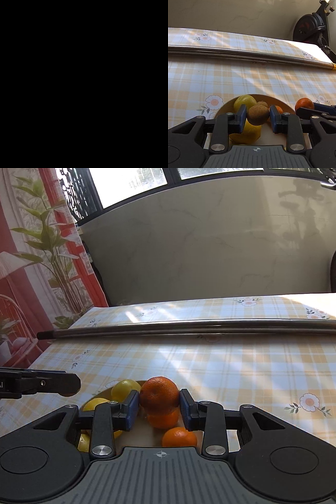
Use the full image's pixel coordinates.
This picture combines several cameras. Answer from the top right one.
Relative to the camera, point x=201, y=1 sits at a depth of 48.6 inches.
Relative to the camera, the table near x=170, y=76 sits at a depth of 11.3 inches.
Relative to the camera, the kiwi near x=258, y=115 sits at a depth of 5.2 inches.
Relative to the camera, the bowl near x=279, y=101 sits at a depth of 11.1 inches.
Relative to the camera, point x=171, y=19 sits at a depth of 51.5 inches.
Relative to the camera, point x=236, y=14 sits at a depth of 55.0 inches.
